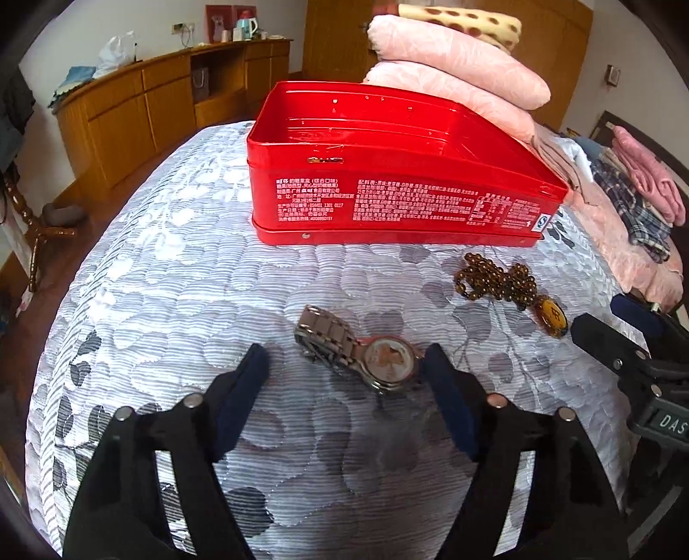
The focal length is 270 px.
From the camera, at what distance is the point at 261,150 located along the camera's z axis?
11.3 centimetres

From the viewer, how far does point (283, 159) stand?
0.386 feet

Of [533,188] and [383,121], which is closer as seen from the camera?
[533,188]

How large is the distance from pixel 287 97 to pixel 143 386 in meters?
0.322

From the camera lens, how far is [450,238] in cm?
17.9

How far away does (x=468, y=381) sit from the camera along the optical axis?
0.272 feet

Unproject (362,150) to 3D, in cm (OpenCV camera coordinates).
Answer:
(0.8, -6.5, 12.0)

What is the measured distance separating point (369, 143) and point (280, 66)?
2.573 meters

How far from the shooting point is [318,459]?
0.092 m

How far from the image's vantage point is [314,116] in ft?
0.943

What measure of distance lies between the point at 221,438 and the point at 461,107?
1.339 feet

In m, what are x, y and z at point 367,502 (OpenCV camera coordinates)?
(0.009, 0.090, 0.081)

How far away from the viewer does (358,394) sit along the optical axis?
0.369 ft

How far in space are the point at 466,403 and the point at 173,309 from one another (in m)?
0.147

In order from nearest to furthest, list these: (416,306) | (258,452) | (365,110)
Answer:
1. (258,452)
2. (416,306)
3. (365,110)

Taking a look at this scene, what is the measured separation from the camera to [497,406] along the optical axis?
0.069 m

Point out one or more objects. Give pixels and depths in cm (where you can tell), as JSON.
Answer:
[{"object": "red tin box", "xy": [405, 194], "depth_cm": 14.4}, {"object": "wooden sideboard", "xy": [142, 108]}, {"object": "silver watch", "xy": [362, 351], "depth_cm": 12.1}]

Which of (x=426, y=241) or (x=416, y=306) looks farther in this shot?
(x=426, y=241)
